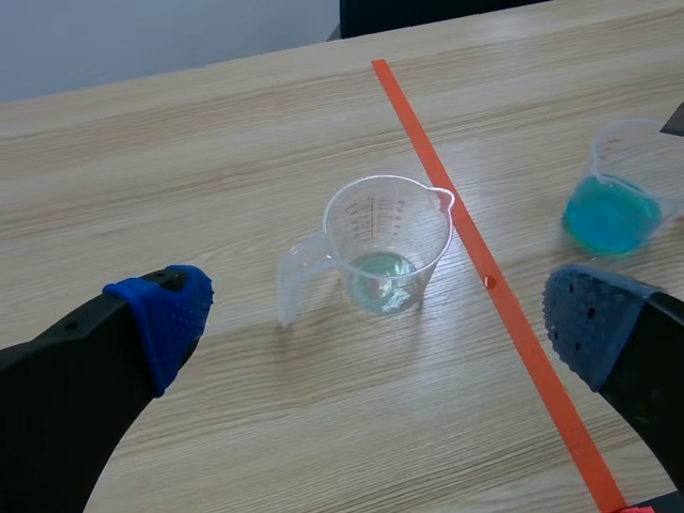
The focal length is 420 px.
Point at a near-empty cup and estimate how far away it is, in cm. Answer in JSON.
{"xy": [381, 250], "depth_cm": 39.0}
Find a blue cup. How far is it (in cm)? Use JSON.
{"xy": [611, 202], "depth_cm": 33.5}
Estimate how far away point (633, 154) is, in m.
0.38
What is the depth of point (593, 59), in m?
0.54
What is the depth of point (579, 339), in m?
0.10
